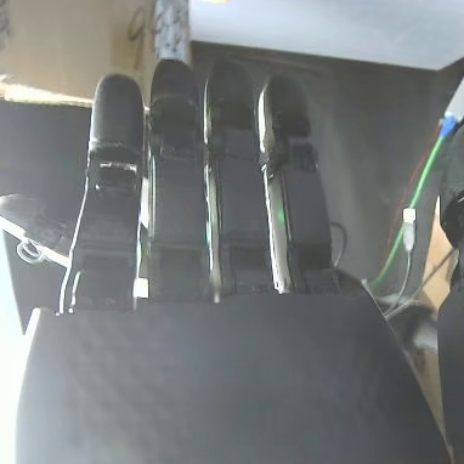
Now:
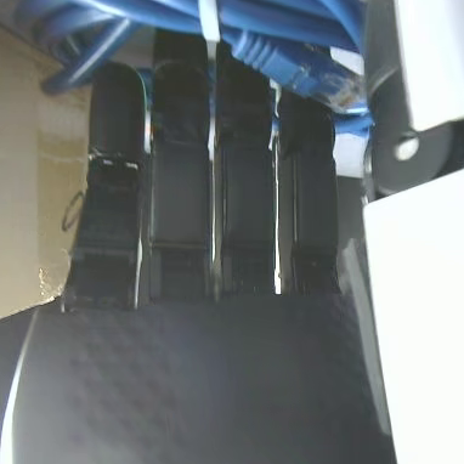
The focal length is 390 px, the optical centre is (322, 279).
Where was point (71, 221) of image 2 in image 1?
[136, 34]
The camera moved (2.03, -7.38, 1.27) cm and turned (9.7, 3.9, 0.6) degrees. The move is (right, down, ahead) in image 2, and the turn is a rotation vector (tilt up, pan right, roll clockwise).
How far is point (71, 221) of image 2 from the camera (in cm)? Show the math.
Same point in image 1: (136, 34)
Lens distortion: too large to triangulate
Estimated depth ~ 23.2 cm
